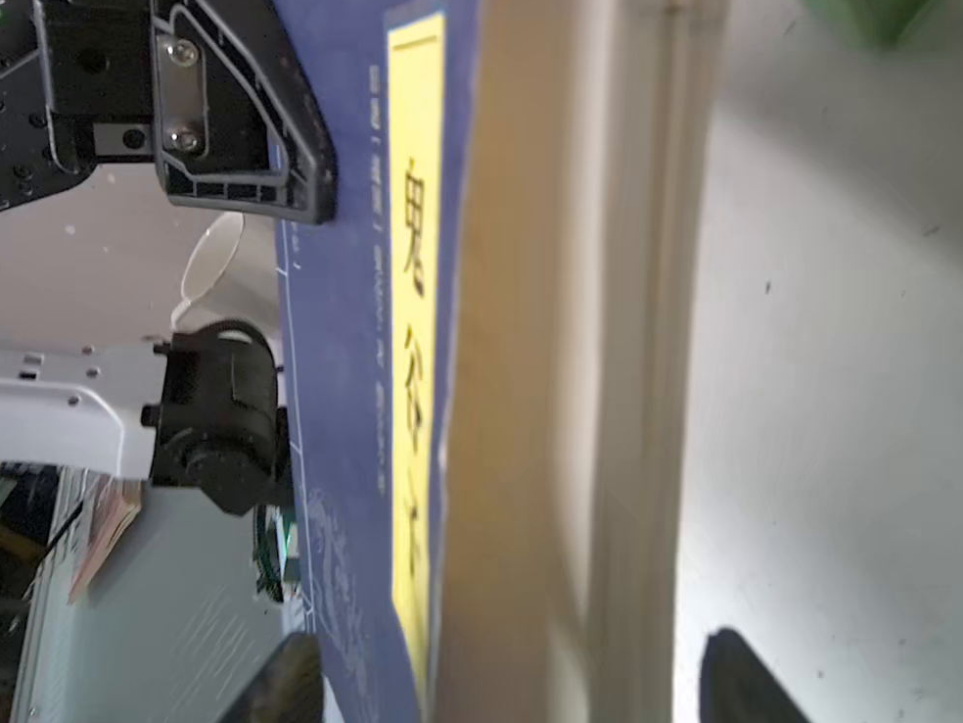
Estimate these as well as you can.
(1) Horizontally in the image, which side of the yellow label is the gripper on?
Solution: right
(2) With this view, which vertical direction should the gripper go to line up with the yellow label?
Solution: up
